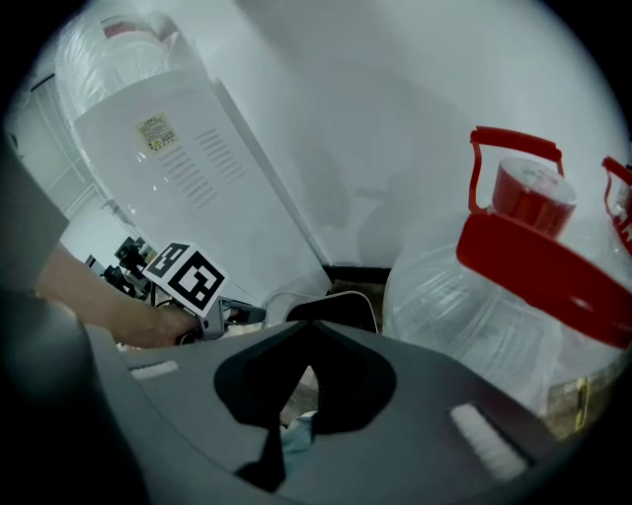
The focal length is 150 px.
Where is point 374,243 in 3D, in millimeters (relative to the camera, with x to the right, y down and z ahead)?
(165, -21, 403)

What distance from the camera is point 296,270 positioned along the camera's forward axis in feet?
1.421

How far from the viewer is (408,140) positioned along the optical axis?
0.191m

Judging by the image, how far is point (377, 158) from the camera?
23.7 centimetres

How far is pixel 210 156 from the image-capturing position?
217 millimetres

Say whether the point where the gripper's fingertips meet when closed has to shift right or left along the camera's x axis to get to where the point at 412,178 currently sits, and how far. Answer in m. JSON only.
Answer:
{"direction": "right", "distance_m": 0.188}

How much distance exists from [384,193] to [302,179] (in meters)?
0.189

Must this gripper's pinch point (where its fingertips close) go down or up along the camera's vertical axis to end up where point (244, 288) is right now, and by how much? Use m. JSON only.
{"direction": "down", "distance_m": 0.031}

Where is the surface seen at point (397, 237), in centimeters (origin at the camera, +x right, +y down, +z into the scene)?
(21.0, -3.5, 35.7)

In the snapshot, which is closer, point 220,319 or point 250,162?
point 220,319

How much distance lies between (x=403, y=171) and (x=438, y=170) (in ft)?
0.216

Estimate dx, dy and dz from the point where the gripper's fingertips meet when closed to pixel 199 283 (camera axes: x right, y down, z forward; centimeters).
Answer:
(-12.3, -1.6, 3.4)

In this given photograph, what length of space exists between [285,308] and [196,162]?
402mm

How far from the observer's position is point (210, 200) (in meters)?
0.235

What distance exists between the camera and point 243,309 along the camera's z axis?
8.41 inches

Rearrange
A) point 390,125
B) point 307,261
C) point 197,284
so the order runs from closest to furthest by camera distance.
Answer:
point 197,284
point 390,125
point 307,261

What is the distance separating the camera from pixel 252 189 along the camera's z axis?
0.300 meters

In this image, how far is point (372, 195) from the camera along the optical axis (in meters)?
0.301

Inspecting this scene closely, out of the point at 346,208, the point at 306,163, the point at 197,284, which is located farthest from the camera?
the point at 346,208

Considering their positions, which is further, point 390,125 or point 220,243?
point 220,243

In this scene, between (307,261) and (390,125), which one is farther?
(307,261)

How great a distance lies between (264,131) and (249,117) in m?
0.049

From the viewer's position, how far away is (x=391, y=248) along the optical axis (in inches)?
15.42

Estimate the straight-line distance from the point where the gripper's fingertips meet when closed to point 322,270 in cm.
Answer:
43.3

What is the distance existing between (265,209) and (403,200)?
0.309m

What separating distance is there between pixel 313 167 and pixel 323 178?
0.032 meters

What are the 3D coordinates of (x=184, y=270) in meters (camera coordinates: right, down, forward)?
(-0.140, 0.021, 0.127)
